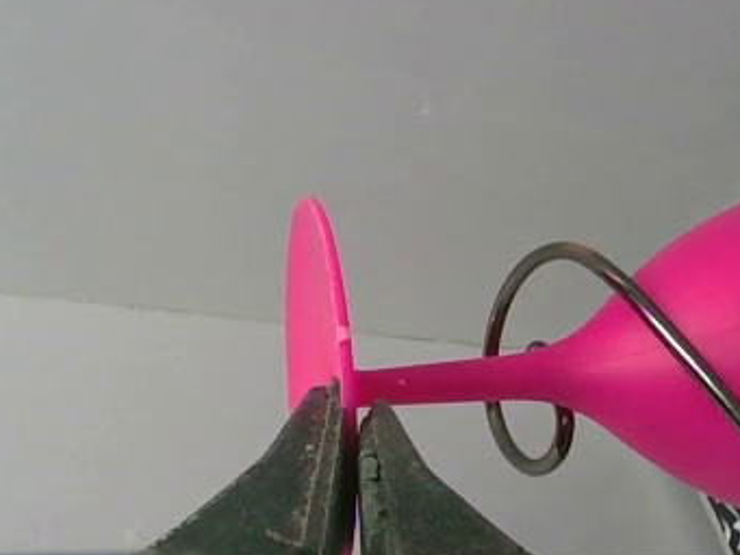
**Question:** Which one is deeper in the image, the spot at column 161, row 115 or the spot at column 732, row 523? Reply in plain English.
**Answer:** For the spot at column 732, row 523 versus the spot at column 161, row 115, the deeper object is the spot at column 732, row 523.

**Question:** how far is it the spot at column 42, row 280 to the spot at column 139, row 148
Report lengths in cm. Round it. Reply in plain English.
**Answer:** A straight line from the spot at column 42, row 280 to the spot at column 139, row 148 would be 11 centimeters long.

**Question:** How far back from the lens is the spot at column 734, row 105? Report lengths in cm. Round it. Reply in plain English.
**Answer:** From where the picture was taken, the spot at column 734, row 105 is about 48 centimeters away.

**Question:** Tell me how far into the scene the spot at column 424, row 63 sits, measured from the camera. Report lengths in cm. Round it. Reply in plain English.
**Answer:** The camera's distance to the spot at column 424, row 63 comes out to 44 centimeters.

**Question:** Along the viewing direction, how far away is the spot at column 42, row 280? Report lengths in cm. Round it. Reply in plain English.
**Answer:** The spot at column 42, row 280 has a depth from the camera of 49 centimeters.

